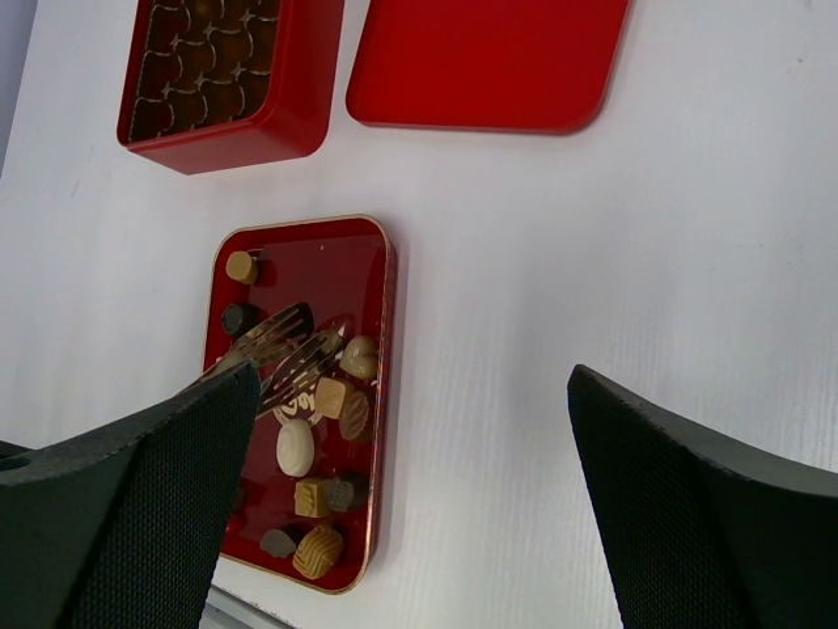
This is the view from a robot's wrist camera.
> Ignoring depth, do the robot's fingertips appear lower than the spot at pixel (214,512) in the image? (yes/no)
No
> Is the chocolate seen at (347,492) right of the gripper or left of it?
Left
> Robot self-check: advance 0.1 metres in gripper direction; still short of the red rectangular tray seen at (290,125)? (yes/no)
Yes
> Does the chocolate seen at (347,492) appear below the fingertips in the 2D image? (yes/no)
Yes
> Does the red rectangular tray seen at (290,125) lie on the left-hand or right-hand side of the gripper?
Left
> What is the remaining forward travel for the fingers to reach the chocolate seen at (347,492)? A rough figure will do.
0.04 metres
